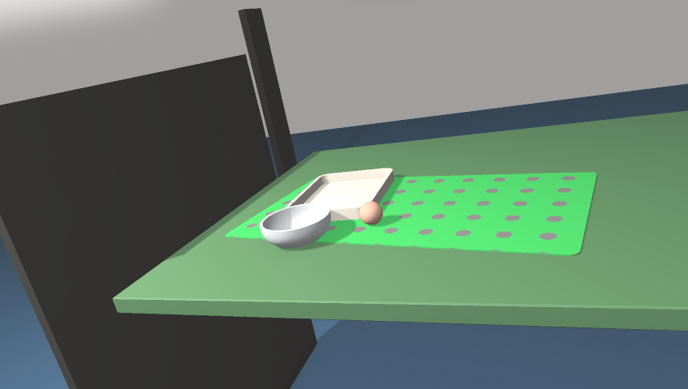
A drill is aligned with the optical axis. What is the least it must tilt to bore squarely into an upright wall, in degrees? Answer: 18°.
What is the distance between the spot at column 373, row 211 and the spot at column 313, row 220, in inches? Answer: 4.9 inches.
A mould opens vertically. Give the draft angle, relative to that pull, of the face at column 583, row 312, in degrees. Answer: 0°.
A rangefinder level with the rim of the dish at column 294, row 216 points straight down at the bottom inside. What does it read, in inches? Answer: 1.4 inches.
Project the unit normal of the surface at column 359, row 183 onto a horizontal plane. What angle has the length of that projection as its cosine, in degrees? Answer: 89°.
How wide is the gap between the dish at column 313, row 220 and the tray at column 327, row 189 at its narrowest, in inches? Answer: 0.3 inches.
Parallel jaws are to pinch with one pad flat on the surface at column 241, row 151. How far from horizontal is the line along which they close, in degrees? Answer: 0°.
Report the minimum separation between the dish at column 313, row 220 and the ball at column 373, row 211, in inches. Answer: 1.9 inches.
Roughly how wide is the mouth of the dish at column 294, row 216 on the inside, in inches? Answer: 4.4 inches.
